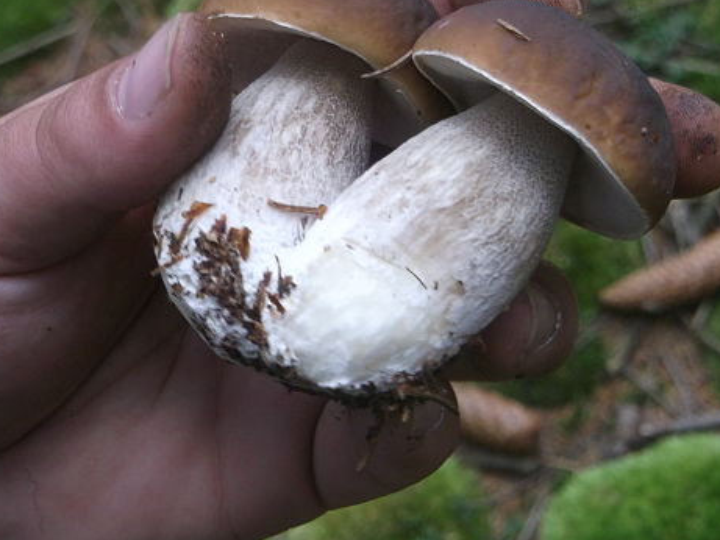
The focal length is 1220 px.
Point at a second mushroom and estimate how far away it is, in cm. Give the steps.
Location: (417, 208)
Opposite edges: (178, 306), (647, 81)
Span in pixels = √((647 − 178)² + (306 − 81)²) = 520 px
Actual span ≈ 9.3 cm
Distance from the camera = focal length × actual span / span in pixels = 1220 × 9.3 / 520 = 21.8 cm
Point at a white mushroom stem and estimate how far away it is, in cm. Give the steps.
Location: (264, 183)
Opposite edges: (186, 314), (342, 52)
Span in pixels = √((342 − 186)² + (314 − 52)²) = 305 px
Actual span ≈ 5.6 cm
Distance from the camera = focal length × actual span / span in pixels = 1220 × 5.6 / 305 = 22.4 cm
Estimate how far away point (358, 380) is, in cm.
21.7
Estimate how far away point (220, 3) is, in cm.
22.0
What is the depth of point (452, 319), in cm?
21.8
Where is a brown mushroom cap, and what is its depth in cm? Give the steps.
Location: (566, 100)
Opposite edges: (459, 10), (669, 197)
Span in pixels = √((669 − 459)² + (197 − 10)²) = 281 px
Actual span ≈ 4.9 cm
Distance from the camera = focal length × actual span / span in pixels = 1220 × 4.9 / 281 = 21.3 cm
